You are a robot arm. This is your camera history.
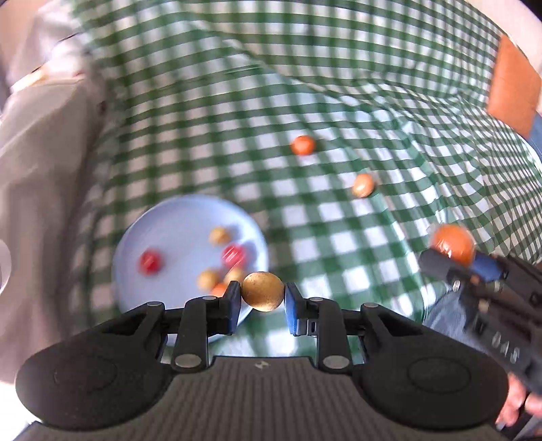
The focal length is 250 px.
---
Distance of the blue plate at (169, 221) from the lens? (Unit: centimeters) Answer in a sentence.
From where the picture was taken, the blue plate at (169, 221) is about 33.8cm away.
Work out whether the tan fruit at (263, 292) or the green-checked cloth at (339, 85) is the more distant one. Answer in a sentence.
Out of the tan fruit at (263, 292) and the green-checked cloth at (339, 85), the one further from the camera is the green-checked cloth.
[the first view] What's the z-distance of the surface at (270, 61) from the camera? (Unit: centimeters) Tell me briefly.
The surface at (270, 61) lies at roughly 47.5cm from the camera.
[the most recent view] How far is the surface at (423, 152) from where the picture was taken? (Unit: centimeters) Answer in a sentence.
The camera sees the surface at (423, 152) at a depth of 45.7cm.
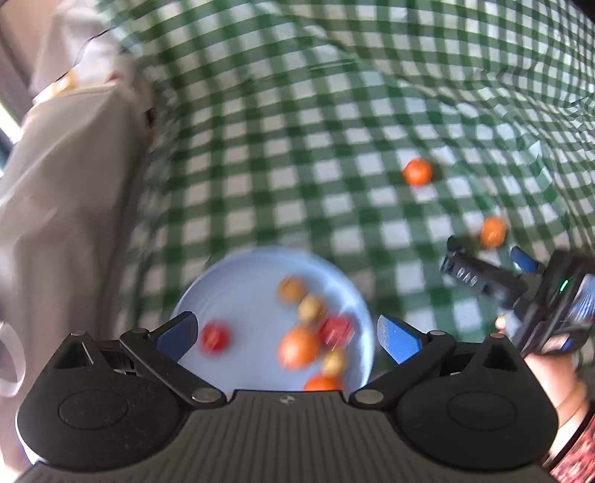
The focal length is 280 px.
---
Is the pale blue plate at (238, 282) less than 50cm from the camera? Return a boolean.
True
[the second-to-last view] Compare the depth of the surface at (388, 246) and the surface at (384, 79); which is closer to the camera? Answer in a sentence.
The surface at (388, 246) and the surface at (384, 79) differ in depth, and the closer of them is the surface at (388, 246).
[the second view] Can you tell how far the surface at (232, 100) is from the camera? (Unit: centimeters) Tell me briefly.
The surface at (232, 100) lies at roughly 42.4cm from the camera.
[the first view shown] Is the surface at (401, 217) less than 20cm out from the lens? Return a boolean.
False
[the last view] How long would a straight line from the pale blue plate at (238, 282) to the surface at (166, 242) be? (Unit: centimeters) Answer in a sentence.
The actual distance between the pale blue plate at (238, 282) and the surface at (166, 242) is close to 12.0cm.
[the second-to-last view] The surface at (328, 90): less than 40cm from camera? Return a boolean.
False
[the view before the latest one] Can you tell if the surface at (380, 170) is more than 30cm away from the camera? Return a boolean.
True
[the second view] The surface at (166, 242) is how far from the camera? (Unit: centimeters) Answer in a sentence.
The distance between the lens and the surface at (166, 242) is 32.5cm.
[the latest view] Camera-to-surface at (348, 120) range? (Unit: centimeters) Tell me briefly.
The surface at (348, 120) sits 39.4cm from the camera.
